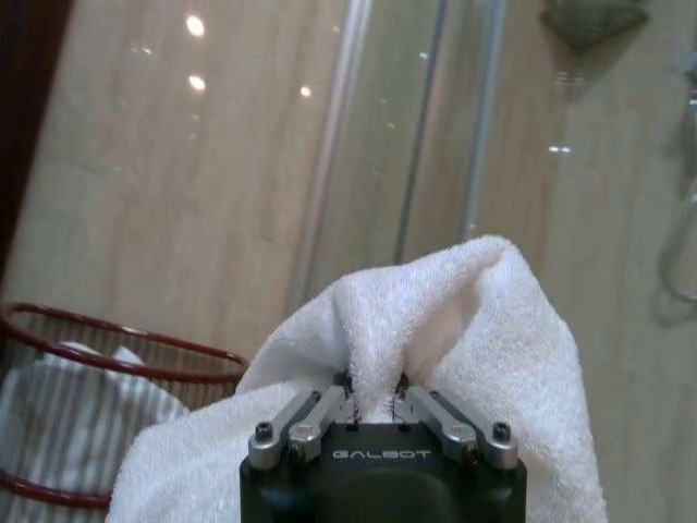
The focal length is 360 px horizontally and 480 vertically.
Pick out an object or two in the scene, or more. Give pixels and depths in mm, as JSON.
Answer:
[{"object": "towel", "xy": [436, 349], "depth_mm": 205}]

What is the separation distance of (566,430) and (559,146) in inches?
48.68

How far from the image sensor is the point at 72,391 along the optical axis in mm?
477

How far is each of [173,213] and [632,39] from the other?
1299mm

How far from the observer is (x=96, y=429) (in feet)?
1.595

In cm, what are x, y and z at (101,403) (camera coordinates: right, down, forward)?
(-34.9, 14.5, 48.7)

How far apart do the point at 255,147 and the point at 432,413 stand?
739 mm

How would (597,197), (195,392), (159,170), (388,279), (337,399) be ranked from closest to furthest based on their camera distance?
(337,399) → (388,279) → (195,392) → (159,170) → (597,197)

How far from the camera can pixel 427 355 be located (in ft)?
0.665

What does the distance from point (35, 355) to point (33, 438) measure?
0.084 m

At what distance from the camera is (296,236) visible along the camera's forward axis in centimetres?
83.3

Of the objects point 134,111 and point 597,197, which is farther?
point 597,197

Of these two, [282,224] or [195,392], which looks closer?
[195,392]

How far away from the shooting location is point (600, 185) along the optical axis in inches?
41.75

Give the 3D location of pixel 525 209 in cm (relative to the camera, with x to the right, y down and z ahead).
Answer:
(57.3, -13.7, 116.3)

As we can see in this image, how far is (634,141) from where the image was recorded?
3.307 feet

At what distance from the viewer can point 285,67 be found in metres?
0.824

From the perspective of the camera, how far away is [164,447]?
8.20 inches
